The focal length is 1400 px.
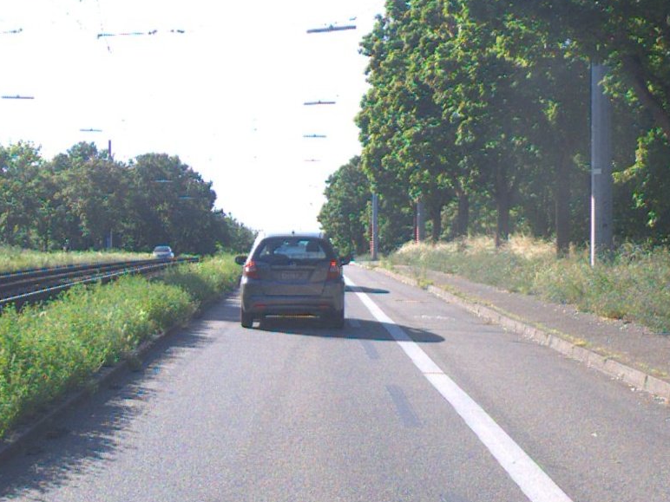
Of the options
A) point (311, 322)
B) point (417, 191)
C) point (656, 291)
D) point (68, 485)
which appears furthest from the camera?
point (417, 191)

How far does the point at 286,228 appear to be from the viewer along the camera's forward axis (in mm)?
22334

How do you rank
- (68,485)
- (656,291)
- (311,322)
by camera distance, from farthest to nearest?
(311,322), (656,291), (68,485)

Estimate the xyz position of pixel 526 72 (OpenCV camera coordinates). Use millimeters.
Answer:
(4582, -4082, 33396)

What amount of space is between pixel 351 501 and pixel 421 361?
879 centimetres

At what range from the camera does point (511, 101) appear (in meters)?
34.0

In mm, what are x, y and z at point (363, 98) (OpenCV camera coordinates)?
(1235, -6320, 60840)

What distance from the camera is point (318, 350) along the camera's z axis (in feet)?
59.3

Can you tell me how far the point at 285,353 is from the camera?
17562mm

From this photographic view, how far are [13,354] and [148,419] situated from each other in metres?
1.43

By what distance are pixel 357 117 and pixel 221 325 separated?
50.0m

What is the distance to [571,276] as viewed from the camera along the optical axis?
29.6m

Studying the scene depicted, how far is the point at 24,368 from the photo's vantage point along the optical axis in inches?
398

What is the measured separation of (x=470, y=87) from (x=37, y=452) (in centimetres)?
2614

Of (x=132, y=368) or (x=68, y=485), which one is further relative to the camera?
(x=132, y=368)

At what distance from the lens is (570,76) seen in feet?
109

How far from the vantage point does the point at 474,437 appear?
10.6 m

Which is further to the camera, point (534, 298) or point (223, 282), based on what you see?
point (223, 282)

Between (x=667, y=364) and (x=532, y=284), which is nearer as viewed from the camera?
(x=667, y=364)

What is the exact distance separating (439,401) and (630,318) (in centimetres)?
1056

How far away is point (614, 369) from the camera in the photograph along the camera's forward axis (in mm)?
16376

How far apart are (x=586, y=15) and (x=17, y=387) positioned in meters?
14.3

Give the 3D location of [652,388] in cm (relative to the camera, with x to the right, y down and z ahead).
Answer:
(329, 136, 1452)
